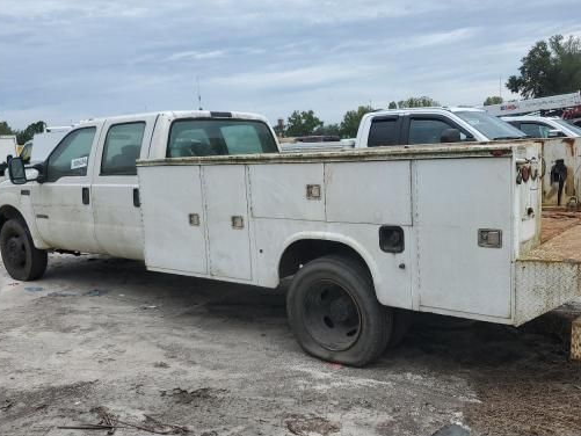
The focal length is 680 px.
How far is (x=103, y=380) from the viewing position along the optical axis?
5.13m

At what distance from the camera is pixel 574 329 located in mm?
4099

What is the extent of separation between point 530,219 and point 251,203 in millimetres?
2248

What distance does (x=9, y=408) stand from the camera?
185 inches

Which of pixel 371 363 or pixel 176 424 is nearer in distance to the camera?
pixel 176 424

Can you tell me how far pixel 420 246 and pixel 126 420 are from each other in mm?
2210

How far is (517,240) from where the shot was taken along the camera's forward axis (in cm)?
401

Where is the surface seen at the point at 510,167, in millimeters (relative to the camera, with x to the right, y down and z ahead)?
(1289, -295, 3920)

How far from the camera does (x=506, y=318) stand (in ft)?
13.3

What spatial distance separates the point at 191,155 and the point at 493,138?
150 inches

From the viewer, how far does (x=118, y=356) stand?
5.71 m

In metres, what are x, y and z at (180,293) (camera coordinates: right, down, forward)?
(-1.28, 0.88, 7.92)

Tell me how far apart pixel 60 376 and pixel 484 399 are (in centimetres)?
319

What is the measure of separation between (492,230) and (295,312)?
1.90 metres

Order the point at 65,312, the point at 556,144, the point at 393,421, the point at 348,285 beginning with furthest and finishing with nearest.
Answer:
1. the point at 65,312
2. the point at 556,144
3. the point at 348,285
4. the point at 393,421

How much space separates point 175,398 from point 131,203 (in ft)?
9.03

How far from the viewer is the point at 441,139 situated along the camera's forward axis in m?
8.00

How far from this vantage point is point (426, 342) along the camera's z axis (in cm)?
560

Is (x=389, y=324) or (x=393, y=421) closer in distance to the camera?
(x=393, y=421)

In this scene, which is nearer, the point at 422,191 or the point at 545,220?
the point at 422,191

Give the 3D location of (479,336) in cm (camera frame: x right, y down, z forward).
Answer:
(160, 101, 565)

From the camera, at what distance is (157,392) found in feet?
15.8

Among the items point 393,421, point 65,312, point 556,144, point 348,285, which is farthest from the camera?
point 65,312
